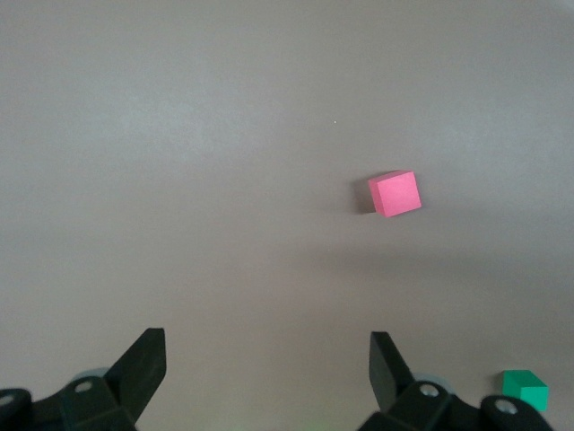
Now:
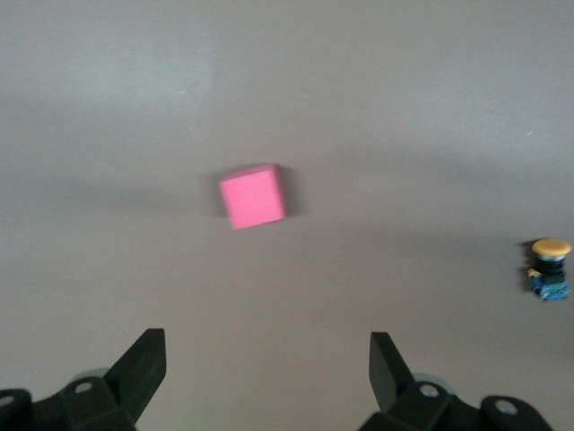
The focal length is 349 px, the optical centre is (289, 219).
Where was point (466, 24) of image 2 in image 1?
[533, 65]
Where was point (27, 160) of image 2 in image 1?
[212, 179]
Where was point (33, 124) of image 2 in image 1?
[220, 151]
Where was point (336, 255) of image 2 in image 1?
[447, 238]
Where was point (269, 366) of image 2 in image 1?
[394, 337]
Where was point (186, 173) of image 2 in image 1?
[334, 182]
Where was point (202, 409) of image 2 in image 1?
[337, 382]
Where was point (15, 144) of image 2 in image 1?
[204, 167]
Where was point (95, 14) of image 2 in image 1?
[274, 72]
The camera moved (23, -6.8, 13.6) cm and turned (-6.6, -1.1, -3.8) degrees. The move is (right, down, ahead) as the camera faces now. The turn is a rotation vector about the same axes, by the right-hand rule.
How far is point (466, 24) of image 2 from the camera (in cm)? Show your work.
In image 1: (533, 65)
Lens distortion: small
Corrected for the turn = (533, 65) rotated by (6.6, 1.1, 3.8) degrees = (570, 30)
Shift in x = 570 - 466 = 104 px
Pixels from centre = 570 - 289 = 281 px
Depth = (focal length · move right - pixels from centre · move ahead) / shift = (349 · 23 - 281 · 13.6) / 104 = (8027 - 3821.6) / 104 = 4205.4 / 104 = 40.4 cm
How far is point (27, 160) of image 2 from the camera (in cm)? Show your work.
In image 1: (212, 179)
Lens distortion: small
Corrected for the turn = (212, 179) rotated by (6.6, 1.1, 3.8) degrees = (222, 133)
Shift in x = 222 - 27 = 195 px
Pixels from centre = 222 - 289 = -67 px
Depth = (focal length · move right - pixels from centre · move ahead) / shift = (349 · 23 - (-67) · 13.6) / 195 = (8027 - (-911.2)) / 195 = 8938.2 / 195 = 45.8 cm
